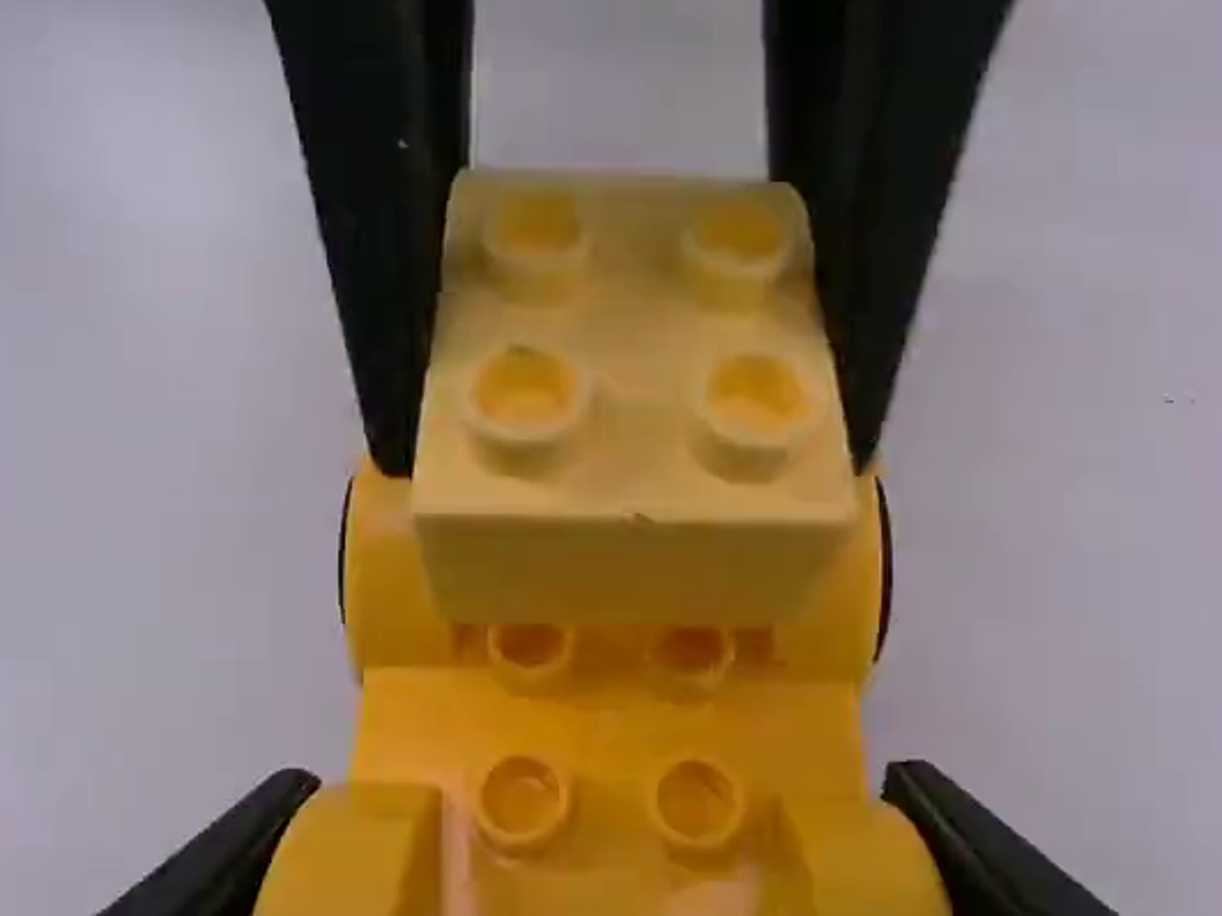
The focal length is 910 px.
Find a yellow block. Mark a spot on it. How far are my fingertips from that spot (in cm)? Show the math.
Where the fingertips would meet: pixel (612, 818), depth ≈ 9.5 cm
Yellow block: pixel (636, 443), depth ≈ 6.8 cm
Forward = object depth - fingertip depth = 6.8 - 9.5 = -2.7 cm
Right of the fingertips ≈ 0.2 cm
Down from the fingertips ≈ -3.8 cm
Distance = √(forward² + right² + down²) = √((-2.7)² + 0.2² + (-3.8)²) = 4.7 cm
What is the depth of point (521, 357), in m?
0.069
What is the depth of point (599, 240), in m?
0.078
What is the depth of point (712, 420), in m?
0.066
